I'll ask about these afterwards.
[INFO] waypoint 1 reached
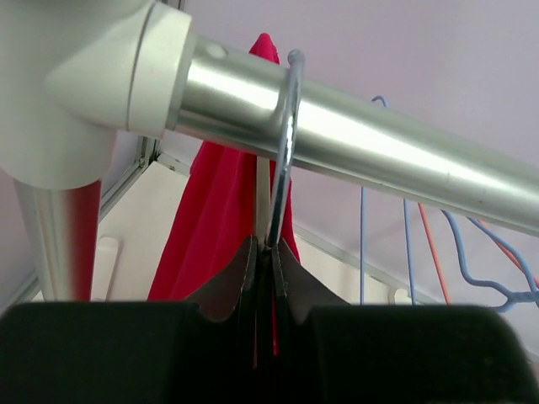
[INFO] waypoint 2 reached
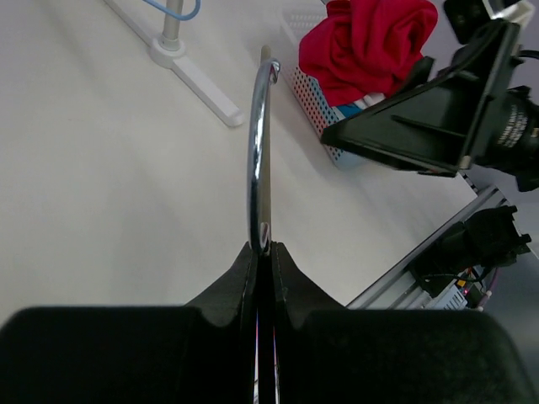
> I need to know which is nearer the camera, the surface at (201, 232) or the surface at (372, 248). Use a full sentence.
Looking at the surface at (201, 232) and the surface at (372, 248), the camera sits closer to the surface at (201, 232).
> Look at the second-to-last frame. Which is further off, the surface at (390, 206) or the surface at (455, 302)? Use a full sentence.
From the camera's viewpoint, the farther of the surface at (390, 206) and the surface at (455, 302) is the surface at (455, 302).
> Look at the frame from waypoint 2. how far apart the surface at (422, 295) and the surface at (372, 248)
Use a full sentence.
The actual distance between the surface at (422, 295) and the surface at (372, 248) is close to 11.4 centimetres.
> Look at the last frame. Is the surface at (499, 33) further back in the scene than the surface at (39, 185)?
nope
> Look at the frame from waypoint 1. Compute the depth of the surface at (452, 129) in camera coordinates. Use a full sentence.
Relative to the camera, the surface at (452, 129) sits at a depth of 44.4 centimetres.
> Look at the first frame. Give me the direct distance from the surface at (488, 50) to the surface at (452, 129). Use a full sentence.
As the crow flies, the surface at (488, 50) to the surface at (452, 129) is 10.6 centimetres.
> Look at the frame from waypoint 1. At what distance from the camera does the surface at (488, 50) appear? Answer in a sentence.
The camera's distance to the surface at (488, 50) comes out to 36.6 centimetres.
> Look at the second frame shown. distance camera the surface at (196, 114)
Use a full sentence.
The z-distance from the camera to the surface at (196, 114) is 54.2 centimetres.
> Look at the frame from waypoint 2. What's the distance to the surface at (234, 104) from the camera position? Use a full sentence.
The surface at (234, 104) has a depth from the camera of 55.7 centimetres.
